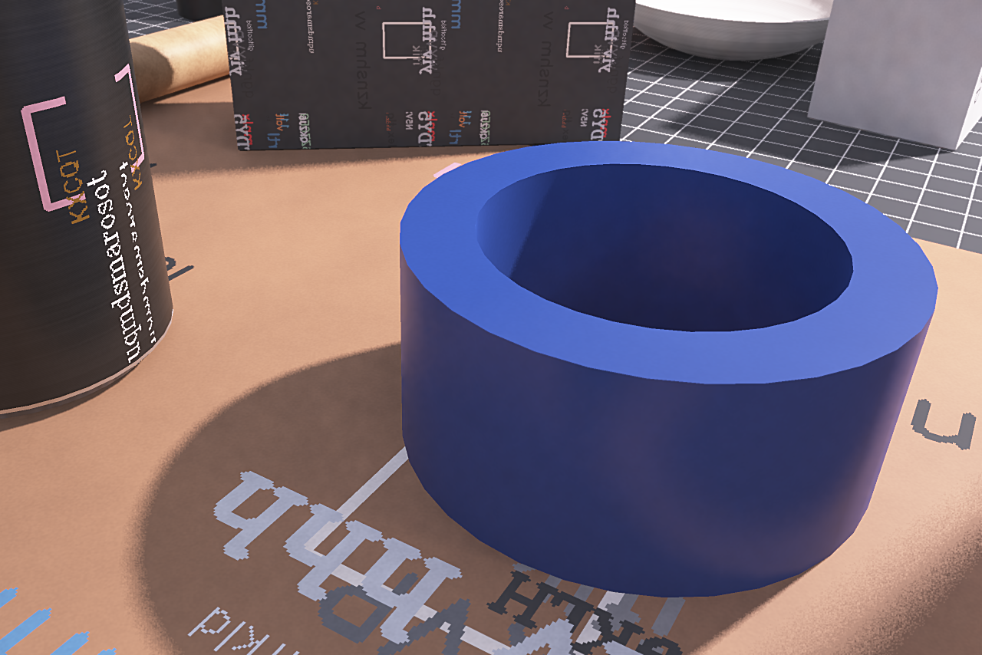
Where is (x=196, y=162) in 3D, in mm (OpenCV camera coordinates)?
(-107, -60, 337)

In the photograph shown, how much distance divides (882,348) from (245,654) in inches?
4.68

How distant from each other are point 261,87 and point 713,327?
192 mm

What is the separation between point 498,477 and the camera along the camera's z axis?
17.0 cm

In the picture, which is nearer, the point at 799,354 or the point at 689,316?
the point at 799,354

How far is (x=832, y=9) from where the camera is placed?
38.2cm

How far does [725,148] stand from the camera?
1.218 feet

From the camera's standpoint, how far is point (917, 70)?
0.37 meters

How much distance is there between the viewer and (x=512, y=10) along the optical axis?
336mm

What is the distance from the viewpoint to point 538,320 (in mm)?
159

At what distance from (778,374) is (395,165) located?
0.22m

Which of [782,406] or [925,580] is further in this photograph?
[925,580]

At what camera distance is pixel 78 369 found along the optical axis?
207 millimetres

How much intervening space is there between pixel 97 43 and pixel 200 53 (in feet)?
0.72

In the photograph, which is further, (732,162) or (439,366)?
(732,162)

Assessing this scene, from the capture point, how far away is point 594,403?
0.15 m

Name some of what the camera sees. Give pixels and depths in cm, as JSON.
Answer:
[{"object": "bowl", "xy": [733, 31], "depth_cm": 44.2}]

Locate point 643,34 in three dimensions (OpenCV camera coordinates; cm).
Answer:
(8.5, -16.4, 51.9)
